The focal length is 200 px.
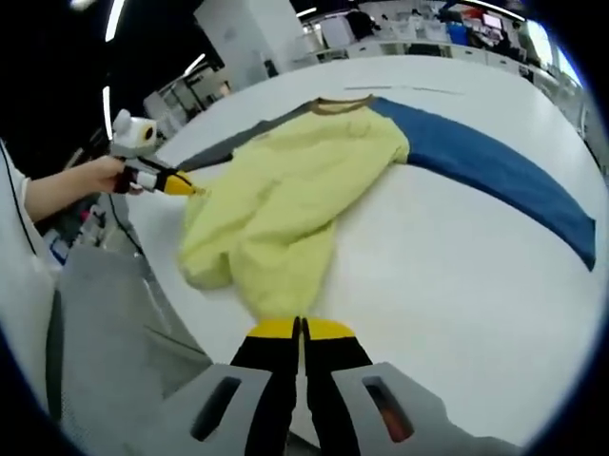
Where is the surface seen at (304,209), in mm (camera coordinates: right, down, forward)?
(3, -18, 189)

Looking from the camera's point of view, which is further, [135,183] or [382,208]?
[135,183]

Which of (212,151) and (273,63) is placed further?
(273,63)

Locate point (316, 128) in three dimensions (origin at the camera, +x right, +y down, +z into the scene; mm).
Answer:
(23, -150, 276)

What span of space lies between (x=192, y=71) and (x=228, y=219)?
6369mm

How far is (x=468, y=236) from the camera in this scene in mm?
123

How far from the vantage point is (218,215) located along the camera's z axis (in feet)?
0.756

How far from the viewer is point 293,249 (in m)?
0.169

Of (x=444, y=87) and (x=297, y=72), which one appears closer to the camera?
(x=444, y=87)

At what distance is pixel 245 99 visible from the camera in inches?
34.01

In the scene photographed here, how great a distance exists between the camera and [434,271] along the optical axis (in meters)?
0.124

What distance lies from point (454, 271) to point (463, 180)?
10.2 cm

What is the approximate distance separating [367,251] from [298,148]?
0.190m

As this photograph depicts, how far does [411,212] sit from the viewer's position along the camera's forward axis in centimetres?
15.9

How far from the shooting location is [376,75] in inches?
17.07

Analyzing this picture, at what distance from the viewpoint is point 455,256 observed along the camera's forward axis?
0.121 m

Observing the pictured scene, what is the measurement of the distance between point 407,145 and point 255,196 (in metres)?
0.191
